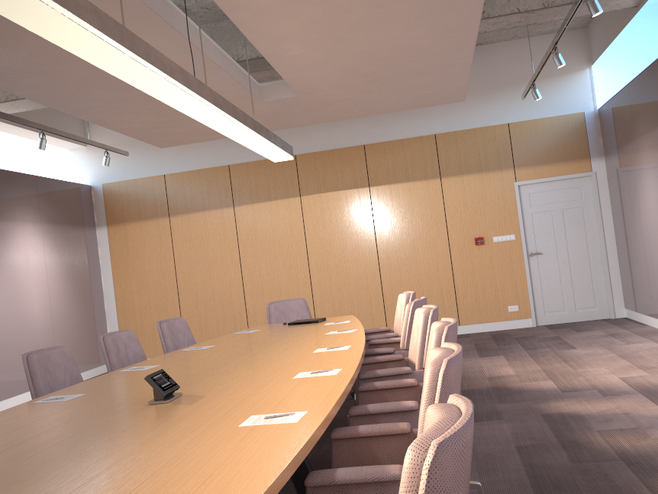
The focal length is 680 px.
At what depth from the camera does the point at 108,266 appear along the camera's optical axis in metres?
11.0

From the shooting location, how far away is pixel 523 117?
395 inches

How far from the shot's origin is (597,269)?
32.5ft

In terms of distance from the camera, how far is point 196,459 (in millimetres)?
2153

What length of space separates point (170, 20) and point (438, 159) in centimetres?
616

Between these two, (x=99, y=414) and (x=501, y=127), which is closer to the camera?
(x=99, y=414)

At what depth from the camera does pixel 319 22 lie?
503 centimetres

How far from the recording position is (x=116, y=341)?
18.5ft

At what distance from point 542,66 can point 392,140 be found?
10.3ft

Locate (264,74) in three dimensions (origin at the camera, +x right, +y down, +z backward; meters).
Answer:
(-0.98, -2.62, -10.25)

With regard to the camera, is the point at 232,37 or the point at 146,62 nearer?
the point at 146,62

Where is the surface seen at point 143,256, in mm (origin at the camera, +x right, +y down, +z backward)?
(-3008, 148, -10945)

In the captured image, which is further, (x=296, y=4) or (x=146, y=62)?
(x=296, y=4)

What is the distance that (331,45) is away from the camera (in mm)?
5596

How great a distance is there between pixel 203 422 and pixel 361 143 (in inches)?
320

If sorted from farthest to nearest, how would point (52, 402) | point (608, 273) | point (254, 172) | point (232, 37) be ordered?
point (254, 172)
point (608, 273)
point (232, 37)
point (52, 402)

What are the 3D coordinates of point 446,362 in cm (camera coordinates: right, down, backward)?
(40, 39, -227)

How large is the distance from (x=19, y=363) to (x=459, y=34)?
6.72 metres

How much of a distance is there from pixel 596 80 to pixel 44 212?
8124mm

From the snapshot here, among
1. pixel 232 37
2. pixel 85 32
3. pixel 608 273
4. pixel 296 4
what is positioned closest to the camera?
pixel 85 32

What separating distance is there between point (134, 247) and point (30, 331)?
2427 millimetres

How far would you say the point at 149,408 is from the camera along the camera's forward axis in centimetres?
312

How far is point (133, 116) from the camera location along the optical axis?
7.13 meters
